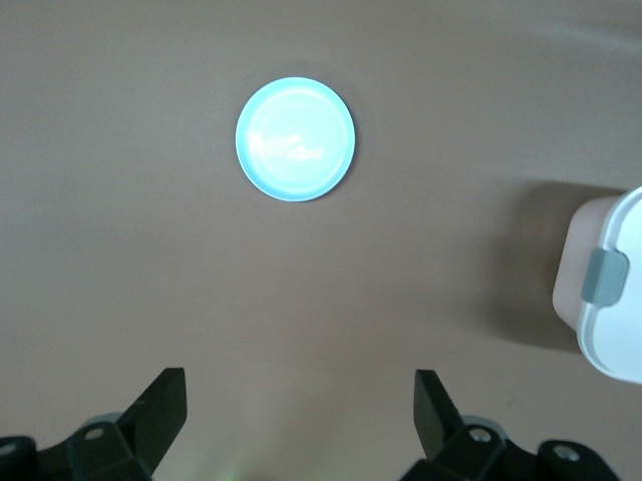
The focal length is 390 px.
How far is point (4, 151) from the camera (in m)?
0.67
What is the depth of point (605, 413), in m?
0.62
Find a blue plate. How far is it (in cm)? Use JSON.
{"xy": [295, 127], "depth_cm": 60.4}
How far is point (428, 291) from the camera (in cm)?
62.3
